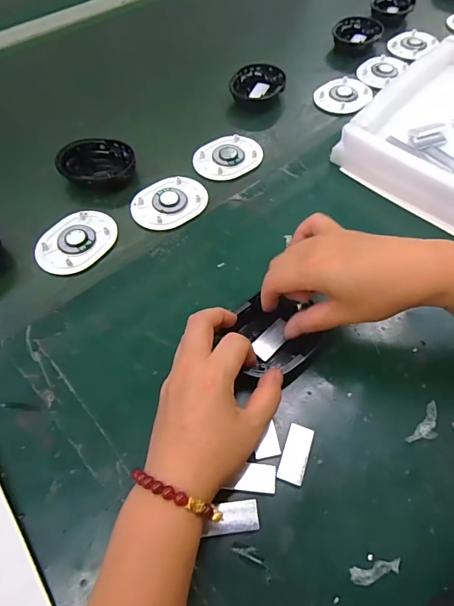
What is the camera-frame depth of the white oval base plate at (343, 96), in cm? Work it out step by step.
Edge pixels: (313, 102), (372, 91)
Real span across the view: about 8.8 cm
Span in the image = sqrt((372 - 313)^2 + (102 - 91)^2) = 60 px
Focal length: about 400 px
Distance = focal length * real span / span in the image = 400 * 8.8 / 60 = 58.7 cm
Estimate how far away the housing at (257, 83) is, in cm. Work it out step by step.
Edge pixels: (229, 83), (286, 82)
Real span across the view: about 8.2 cm
Span in the image = sqrt((286 - 229)^2 + (83 - 82)^2) = 57 px
Distance = focal length * real span / span in the image = 400 * 8.2 / 57 = 57.5 cm
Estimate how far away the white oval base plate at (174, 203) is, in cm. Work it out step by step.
Edge pixels: (134, 222), (202, 185)
Real span across the view: about 8.9 cm
Span in the image = sqrt((202 - 134)^2 + (222 - 185)^2) = 77 px
Distance = focal length * real span / span in the image = 400 * 8.9 / 77 = 46.2 cm
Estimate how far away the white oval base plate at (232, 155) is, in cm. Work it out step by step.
Edge pixels: (195, 172), (259, 144)
Real span across the view: about 8.8 cm
Span in the image = sqrt((259 - 195)^2 + (172 - 144)^2) = 70 px
Distance = focal length * real span / span in the image = 400 * 8.8 / 70 = 50.3 cm
